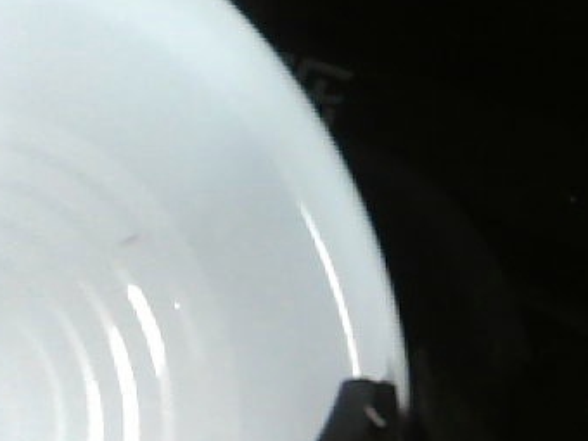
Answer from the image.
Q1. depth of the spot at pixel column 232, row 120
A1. 13.0 cm from the camera.

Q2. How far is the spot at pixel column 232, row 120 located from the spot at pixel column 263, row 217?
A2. Just about 1.5 cm.

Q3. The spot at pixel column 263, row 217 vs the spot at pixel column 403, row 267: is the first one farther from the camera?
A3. No.

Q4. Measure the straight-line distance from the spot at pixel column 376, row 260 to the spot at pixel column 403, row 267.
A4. About 6.3 cm apart.

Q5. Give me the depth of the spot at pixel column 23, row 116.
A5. 14.0 cm.

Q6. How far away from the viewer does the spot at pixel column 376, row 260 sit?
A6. Approximately 11.8 cm.

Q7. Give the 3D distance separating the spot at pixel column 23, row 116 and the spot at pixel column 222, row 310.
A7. Estimated: 4.4 cm.

